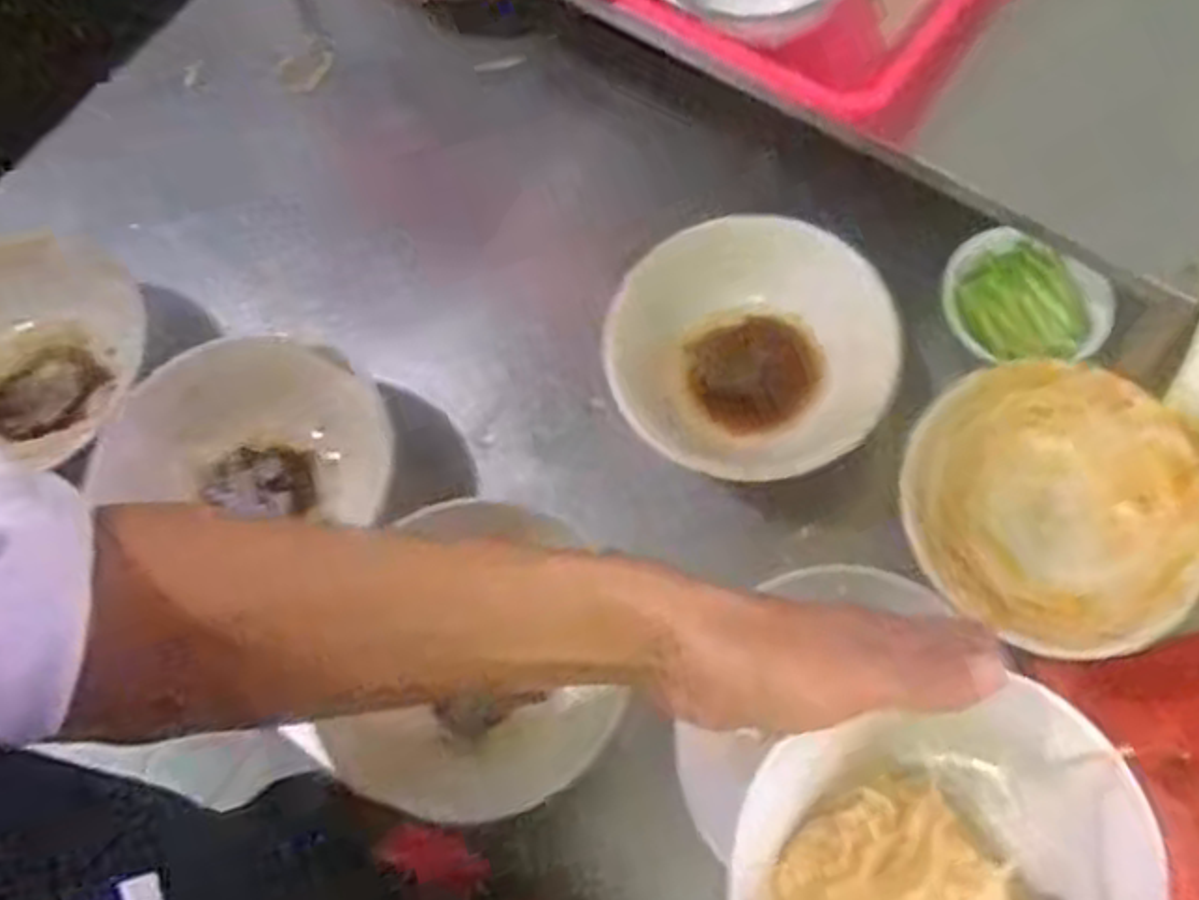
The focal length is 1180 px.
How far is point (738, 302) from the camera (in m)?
0.652
